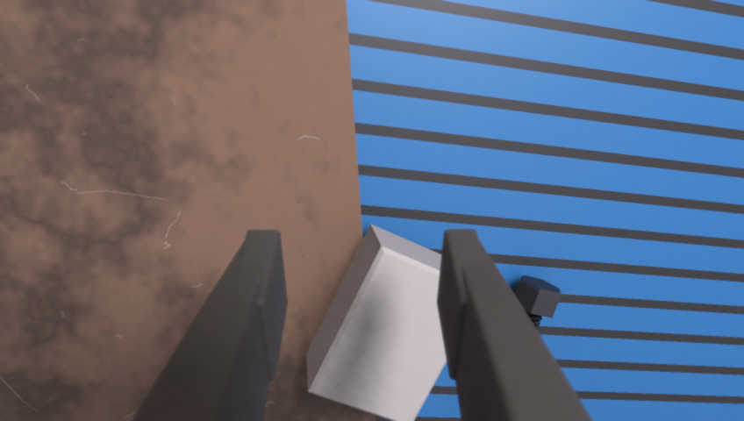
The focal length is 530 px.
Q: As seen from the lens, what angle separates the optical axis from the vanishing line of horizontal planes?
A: ~73°.
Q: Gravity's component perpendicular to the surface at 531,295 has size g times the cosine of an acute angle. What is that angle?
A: ~60°.
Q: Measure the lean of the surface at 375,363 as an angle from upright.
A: ~90°.
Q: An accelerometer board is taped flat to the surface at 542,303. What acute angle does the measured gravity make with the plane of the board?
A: ~90°.
